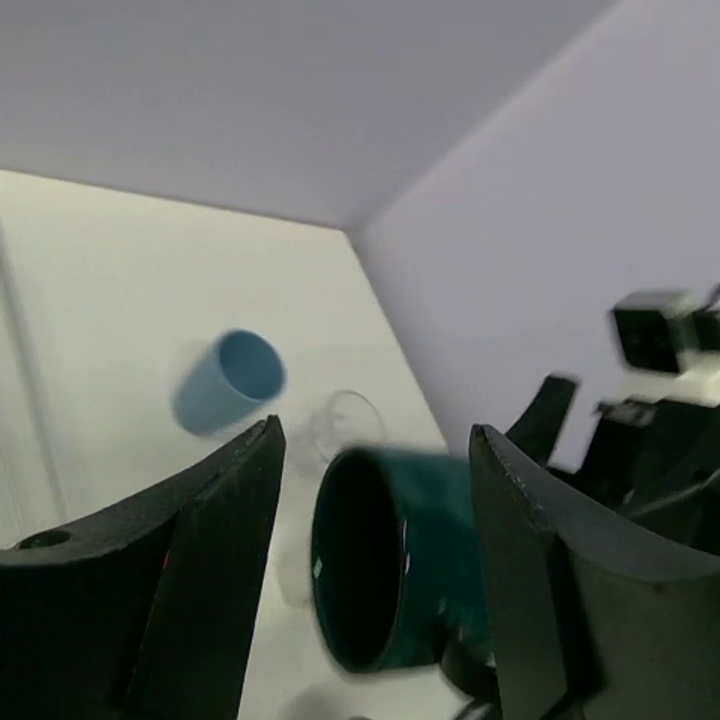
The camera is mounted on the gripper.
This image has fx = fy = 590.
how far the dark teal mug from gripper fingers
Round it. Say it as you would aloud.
thirteen centimetres
